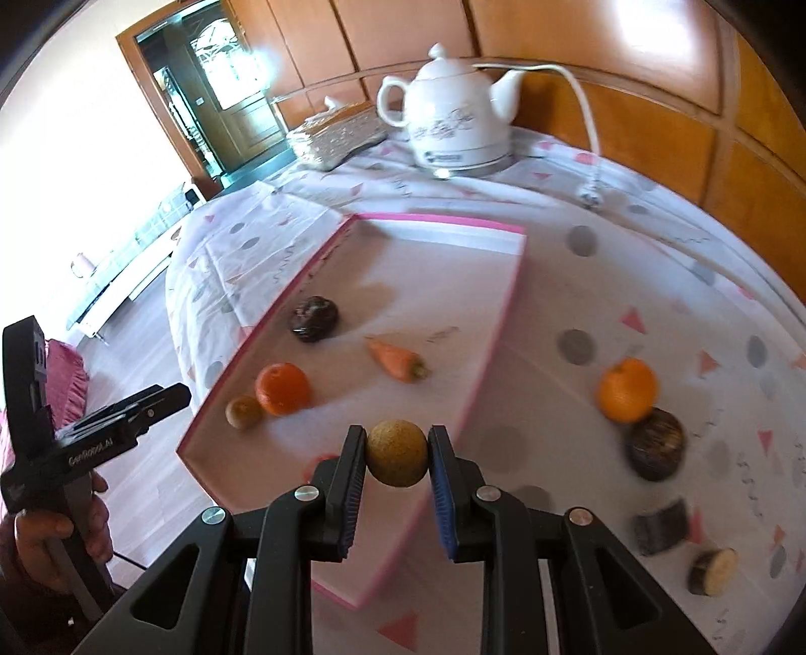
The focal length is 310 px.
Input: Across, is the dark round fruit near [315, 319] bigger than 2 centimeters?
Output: Yes.
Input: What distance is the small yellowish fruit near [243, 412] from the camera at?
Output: 21.1 centimeters.
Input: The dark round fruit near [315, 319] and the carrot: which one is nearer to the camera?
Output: The carrot.
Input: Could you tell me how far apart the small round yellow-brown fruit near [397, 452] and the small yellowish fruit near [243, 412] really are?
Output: 15.7 centimeters.
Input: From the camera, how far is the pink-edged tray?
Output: 22.2 centimeters.
